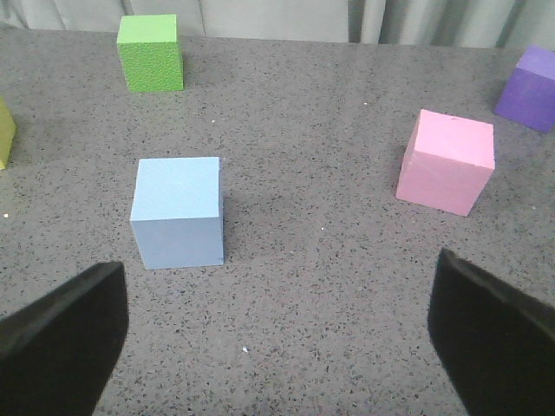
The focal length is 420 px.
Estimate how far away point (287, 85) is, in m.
0.511
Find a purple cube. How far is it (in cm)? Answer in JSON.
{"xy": [526, 101], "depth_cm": 45.7}
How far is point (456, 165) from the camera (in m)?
0.343
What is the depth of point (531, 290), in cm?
33.0
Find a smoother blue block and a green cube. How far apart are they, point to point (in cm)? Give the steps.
Smoother blue block: pixel (178, 201), depth ≈ 29.8 cm
Green cube: pixel (149, 48), depth ≈ 44.9 cm
Difference across the image ≈ 16.9 cm
Depth difference = 44.9 - 29.8 = 15.1 cm
Straight-line distance = √(difference across the image² + depth difference²) = √(16.9² + 15.1²) = 22.7 cm
